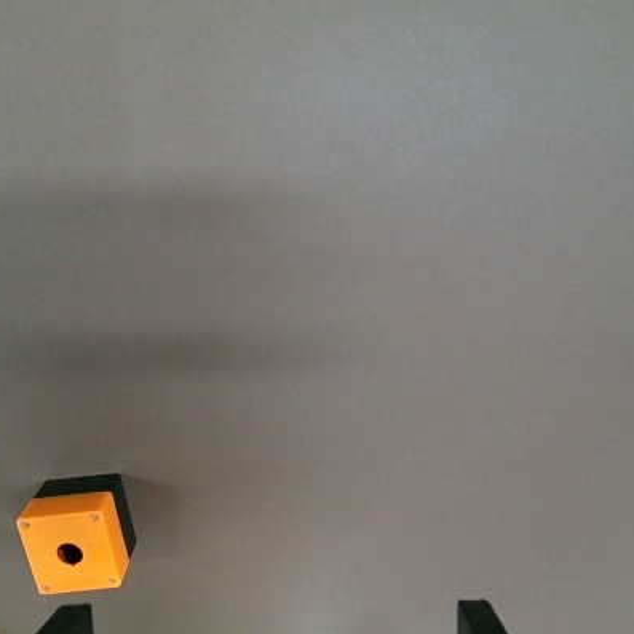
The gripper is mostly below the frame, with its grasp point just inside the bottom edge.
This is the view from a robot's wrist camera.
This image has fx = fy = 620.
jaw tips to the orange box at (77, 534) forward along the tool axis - 33.9cm
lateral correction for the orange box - Left
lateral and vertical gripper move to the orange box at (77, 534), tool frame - 18.4cm left, 10.3cm down
